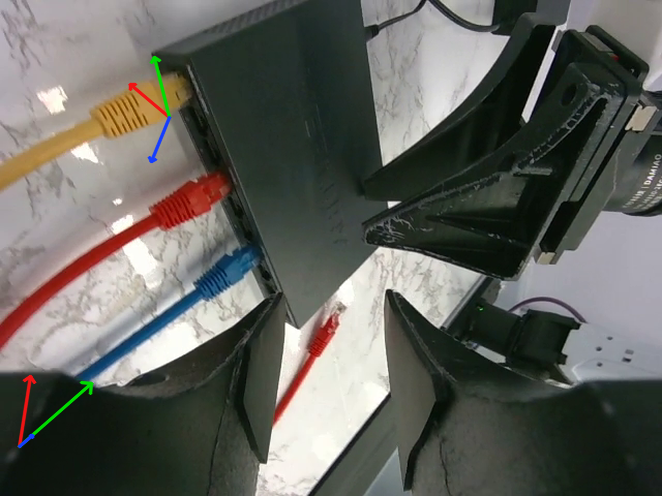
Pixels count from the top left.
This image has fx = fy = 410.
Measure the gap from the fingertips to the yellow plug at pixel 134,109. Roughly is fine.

It's 97 millimeters.

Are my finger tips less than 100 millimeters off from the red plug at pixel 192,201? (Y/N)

Y

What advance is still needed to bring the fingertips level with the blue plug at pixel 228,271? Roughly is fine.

It's 37 millimeters.

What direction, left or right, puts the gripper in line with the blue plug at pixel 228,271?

It's left for the blue plug at pixel 228,271.

